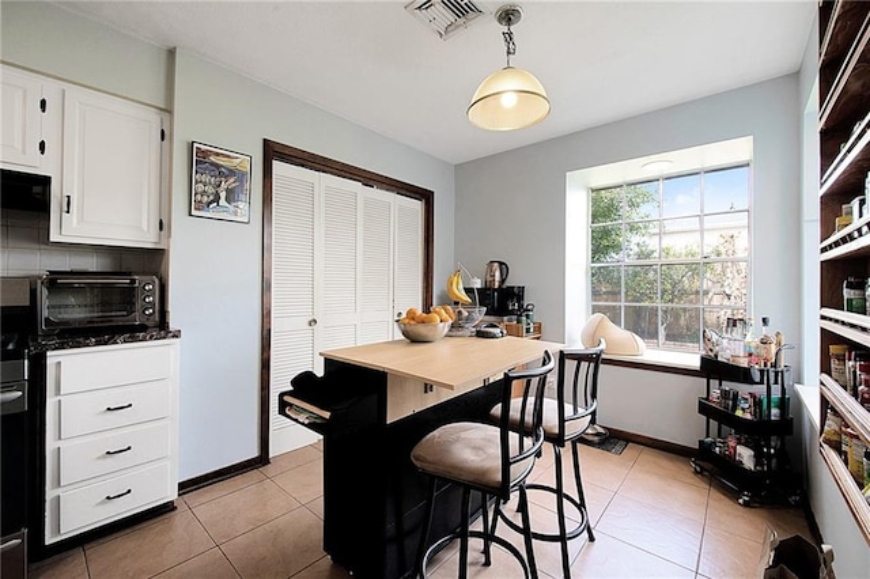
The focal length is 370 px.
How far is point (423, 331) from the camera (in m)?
1.804
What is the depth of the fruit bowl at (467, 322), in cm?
212.9
